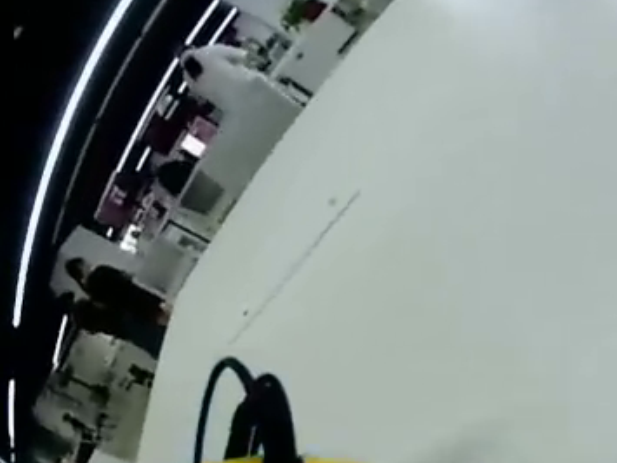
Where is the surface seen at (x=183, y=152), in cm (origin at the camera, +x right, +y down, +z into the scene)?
(-117.5, -79.2, 331.1)

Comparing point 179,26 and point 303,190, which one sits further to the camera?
point 179,26

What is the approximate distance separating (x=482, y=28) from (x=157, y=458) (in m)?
0.837

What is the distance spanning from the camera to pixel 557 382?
0.128 meters

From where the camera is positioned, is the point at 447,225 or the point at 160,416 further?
the point at 160,416

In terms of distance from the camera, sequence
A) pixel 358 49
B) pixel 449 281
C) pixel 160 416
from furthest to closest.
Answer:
pixel 358 49
pixel 160 416
pixel 449 281

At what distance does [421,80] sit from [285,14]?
324.8 centimetres

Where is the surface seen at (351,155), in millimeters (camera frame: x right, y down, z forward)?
(60, -104, 489)

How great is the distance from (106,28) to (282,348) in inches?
163.01

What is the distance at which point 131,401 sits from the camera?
15.048 feet

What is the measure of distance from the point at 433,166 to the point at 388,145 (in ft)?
0.359

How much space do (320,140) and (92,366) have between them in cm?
566.5

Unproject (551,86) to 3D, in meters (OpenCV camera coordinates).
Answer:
(0.187, -0.121, 0.220)

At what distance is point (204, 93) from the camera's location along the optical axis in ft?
7.957

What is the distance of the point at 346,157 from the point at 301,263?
16.6 centimetres

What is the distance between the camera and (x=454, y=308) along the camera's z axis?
0.685 ft

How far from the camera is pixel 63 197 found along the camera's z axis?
4.644m

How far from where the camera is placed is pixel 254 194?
3.074 ft

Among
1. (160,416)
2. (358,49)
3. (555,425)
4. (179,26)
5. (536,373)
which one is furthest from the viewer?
(179,26)

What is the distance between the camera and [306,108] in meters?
0.949

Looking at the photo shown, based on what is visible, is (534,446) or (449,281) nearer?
(534,446)

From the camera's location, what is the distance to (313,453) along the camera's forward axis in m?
0.233

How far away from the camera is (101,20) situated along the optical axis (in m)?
3.001
